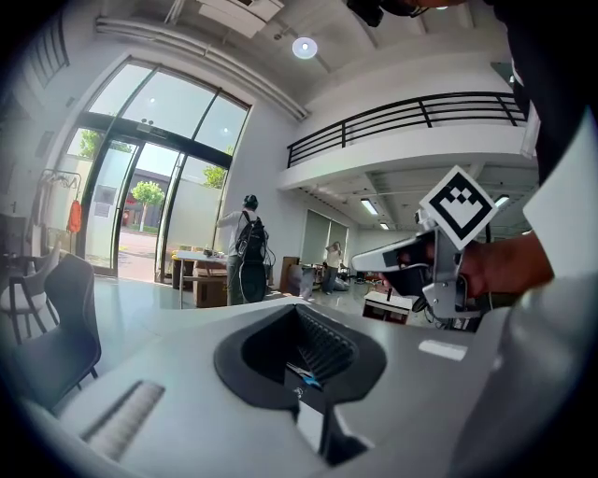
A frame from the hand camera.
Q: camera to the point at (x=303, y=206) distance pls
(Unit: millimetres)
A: That's 3977 millimetres.
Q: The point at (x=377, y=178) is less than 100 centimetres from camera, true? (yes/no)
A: no
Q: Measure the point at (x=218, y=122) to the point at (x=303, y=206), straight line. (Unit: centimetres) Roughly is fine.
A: Somewhere around 299 centimetres.
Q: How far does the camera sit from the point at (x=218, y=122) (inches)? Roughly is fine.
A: 92 inches, roughly.
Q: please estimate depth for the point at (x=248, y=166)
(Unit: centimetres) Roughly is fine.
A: Roughly 275 centimetres.
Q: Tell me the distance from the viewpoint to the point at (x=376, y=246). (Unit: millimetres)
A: It's about 5606 millimetres away.
